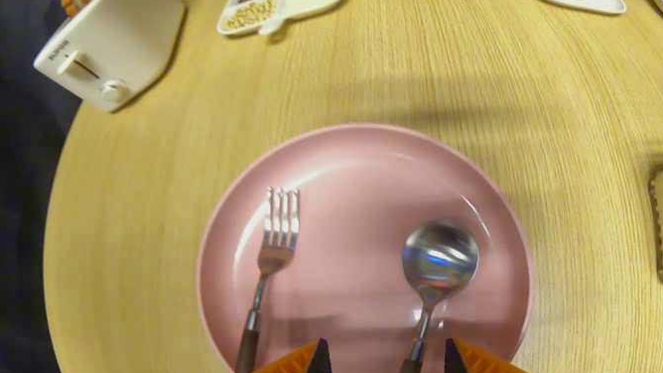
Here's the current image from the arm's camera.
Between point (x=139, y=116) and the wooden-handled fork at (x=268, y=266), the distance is 0.287 meters.
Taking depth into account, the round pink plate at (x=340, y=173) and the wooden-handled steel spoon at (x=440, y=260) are 0.094 meters apart.
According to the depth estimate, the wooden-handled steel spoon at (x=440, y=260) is 0.167 meters from the camera.
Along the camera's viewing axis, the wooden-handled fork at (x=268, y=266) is 0.208 meters out.
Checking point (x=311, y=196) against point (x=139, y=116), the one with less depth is point (x=311, y=196).
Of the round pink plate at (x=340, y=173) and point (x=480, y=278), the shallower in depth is point (x=480, y=278).
